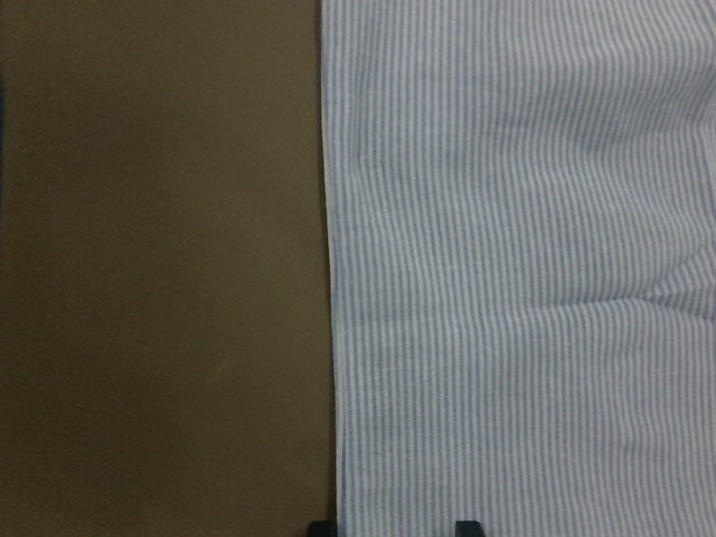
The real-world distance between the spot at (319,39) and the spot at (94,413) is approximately 13 centimeters.
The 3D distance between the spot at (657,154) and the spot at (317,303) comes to 13 centimeters.
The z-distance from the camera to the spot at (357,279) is 16 centimeters.
